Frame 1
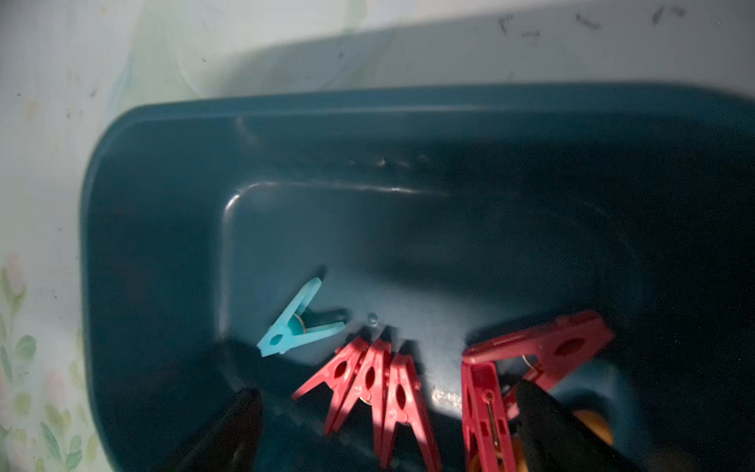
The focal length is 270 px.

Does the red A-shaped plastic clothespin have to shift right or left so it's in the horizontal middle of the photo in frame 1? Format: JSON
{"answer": "left"}
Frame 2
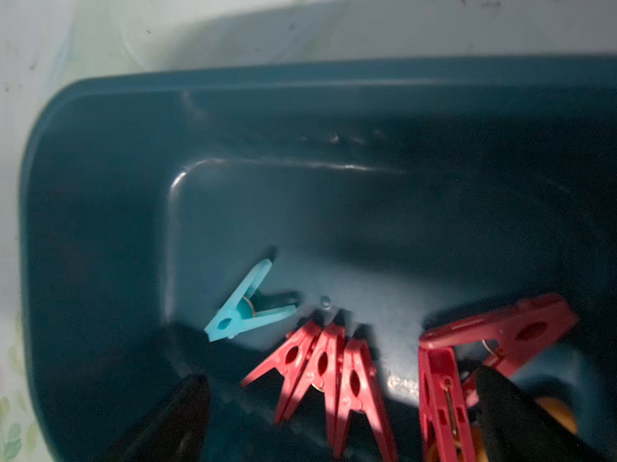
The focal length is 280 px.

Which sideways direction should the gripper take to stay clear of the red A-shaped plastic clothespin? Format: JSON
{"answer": "left"}
